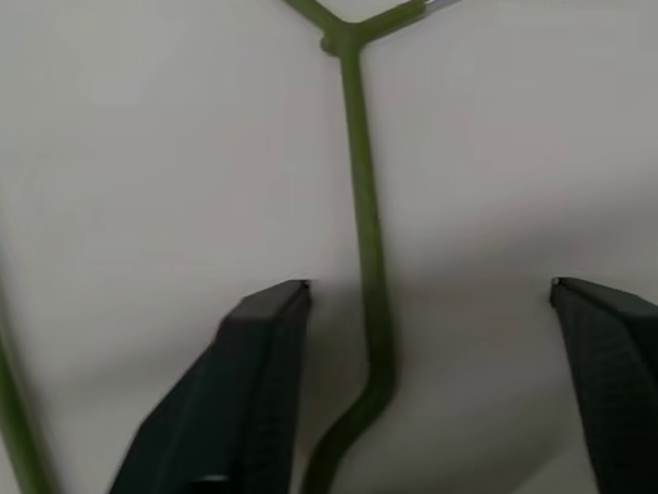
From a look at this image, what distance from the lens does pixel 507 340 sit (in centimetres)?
10.3

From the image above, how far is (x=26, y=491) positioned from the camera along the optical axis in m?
0.098

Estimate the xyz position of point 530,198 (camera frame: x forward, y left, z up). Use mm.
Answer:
(110, -38, 9)

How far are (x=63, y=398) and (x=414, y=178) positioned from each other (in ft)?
0.240

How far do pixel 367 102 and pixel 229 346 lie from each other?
0.201 feet

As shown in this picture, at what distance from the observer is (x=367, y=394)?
0.100 meters

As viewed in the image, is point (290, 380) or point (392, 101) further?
point (392, 101)

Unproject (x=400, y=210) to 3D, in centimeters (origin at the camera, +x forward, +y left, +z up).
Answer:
(11.0, -1.3, 0.7)

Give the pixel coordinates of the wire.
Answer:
(365, 183)

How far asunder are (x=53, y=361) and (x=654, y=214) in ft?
0.371

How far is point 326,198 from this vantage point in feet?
0.365

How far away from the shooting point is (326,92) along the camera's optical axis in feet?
0.388

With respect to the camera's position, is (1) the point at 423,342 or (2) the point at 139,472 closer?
(2) the point at 139,472

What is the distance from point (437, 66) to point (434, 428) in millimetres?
70

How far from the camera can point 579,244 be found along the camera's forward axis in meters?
0.107

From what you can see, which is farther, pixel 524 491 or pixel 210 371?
pixel 524 491

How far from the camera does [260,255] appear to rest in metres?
0.109

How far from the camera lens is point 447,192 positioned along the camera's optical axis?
4.35 inches
